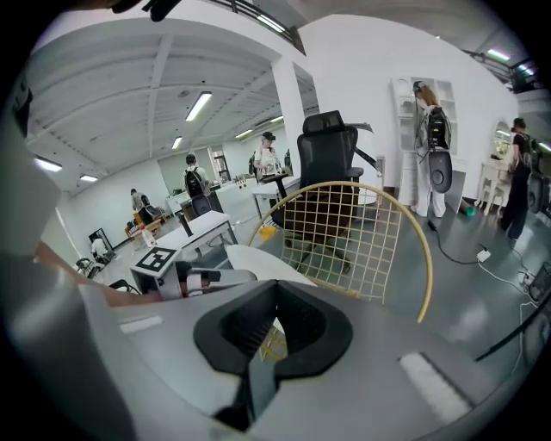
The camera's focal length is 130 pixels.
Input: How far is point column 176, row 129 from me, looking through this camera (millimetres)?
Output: Looks like 3037 mm.
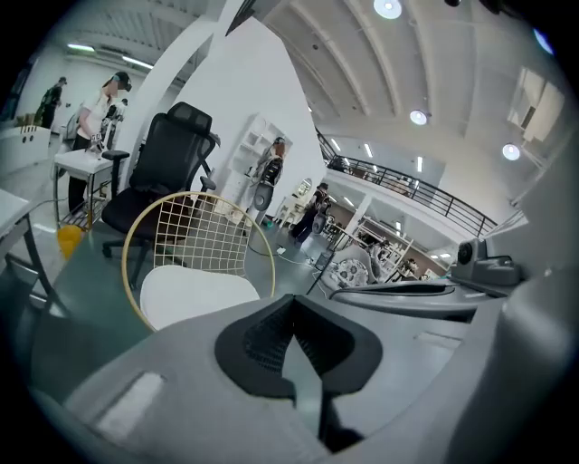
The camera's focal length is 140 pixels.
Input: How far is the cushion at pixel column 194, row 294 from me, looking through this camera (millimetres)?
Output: Looks like 372 mm.
